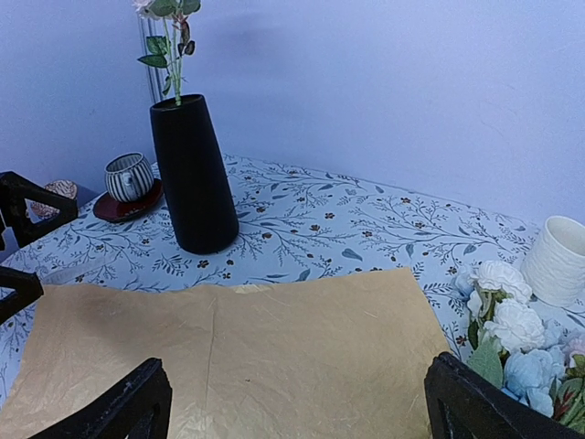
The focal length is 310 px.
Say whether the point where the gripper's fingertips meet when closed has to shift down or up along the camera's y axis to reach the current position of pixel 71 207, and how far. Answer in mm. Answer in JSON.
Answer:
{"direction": "up", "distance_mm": 61}

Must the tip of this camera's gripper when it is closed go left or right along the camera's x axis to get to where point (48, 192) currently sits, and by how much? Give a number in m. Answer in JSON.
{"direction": "left", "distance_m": 0.196}

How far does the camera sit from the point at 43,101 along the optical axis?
48.3 centimetres

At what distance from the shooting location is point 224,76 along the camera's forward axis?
63.2cm

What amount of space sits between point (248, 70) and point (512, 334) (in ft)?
2.07

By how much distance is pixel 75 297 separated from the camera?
33.2 cm

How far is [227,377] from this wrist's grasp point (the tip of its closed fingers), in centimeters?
21.4

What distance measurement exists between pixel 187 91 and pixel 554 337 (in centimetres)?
84.3

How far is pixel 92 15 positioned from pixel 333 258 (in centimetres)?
73.9

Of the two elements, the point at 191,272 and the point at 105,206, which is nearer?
the point at 191,272

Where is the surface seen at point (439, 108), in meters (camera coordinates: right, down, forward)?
(0.237, -0.179, 0.451)

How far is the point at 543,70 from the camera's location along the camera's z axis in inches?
12.82

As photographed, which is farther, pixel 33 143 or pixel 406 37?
pixel 33 143

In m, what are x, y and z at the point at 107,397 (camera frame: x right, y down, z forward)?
(-0.051, 0.049, 0.064)

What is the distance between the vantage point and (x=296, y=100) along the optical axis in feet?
1.91

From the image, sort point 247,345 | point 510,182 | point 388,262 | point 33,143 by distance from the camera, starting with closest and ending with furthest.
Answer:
point 247,345 < point 388,262 < point 510,182 < point 33,143

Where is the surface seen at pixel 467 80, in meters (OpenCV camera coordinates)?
(0.271, -0.215, 0.402)

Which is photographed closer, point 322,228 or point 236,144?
point 322,228

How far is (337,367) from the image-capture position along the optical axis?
0.28 metres

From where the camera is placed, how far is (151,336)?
0.31 meters

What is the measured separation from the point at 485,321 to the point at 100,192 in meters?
0.81

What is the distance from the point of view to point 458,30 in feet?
1.21

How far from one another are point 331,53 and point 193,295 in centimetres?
44.9

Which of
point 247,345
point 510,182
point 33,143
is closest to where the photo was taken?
point 247,345

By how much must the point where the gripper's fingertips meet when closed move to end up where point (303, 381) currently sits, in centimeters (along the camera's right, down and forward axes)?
(0.7, 10.4, 17.6)

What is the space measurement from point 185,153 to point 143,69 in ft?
1.72

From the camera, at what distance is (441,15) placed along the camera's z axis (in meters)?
0.37
